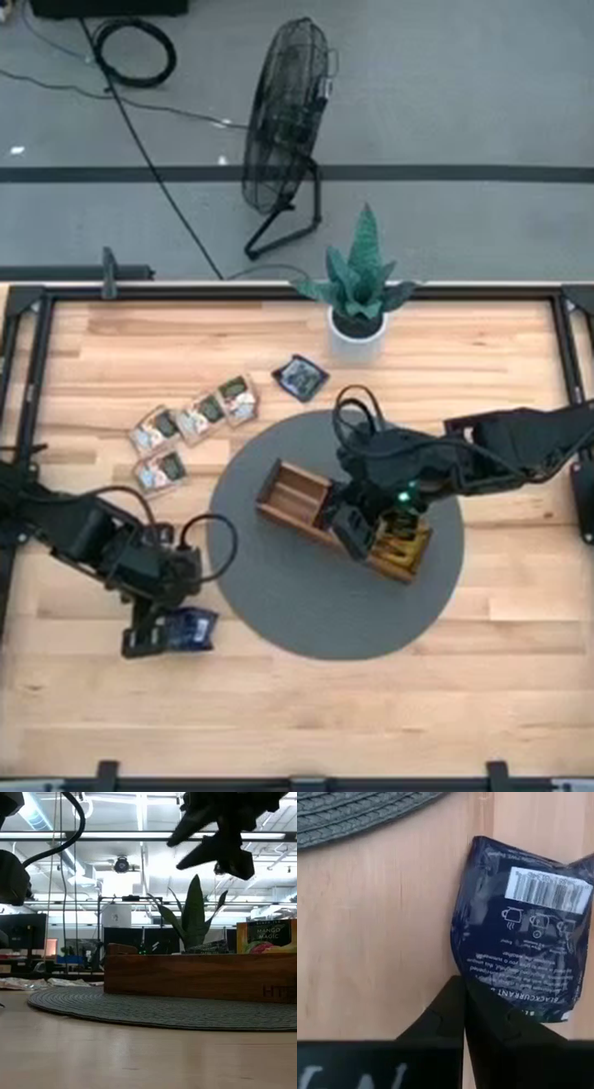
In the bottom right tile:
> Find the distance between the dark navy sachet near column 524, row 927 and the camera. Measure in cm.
10.1 cm.
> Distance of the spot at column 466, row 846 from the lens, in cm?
11.0 cm.
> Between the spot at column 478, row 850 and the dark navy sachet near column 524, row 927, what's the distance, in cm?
3.4 cm.
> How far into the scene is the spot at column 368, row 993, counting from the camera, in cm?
10.1 cm.
